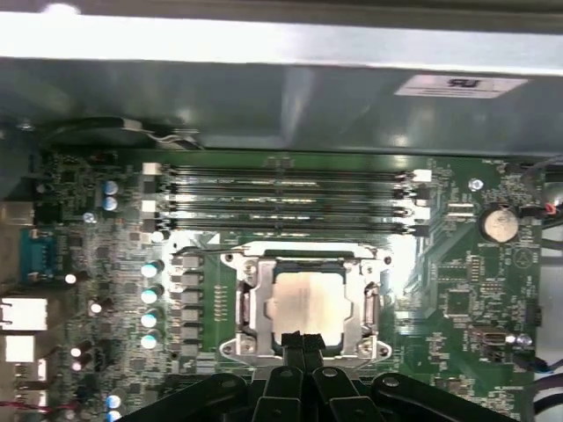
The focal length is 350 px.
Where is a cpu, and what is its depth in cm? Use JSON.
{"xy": [308, 303], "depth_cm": 20.4}
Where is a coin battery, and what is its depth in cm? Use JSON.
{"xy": [499, 224], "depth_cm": 20.7}
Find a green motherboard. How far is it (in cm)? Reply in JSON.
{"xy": [106, 265], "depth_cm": 20.8}
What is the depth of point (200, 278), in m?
0.206
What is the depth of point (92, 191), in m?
0.207
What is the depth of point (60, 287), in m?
0.197
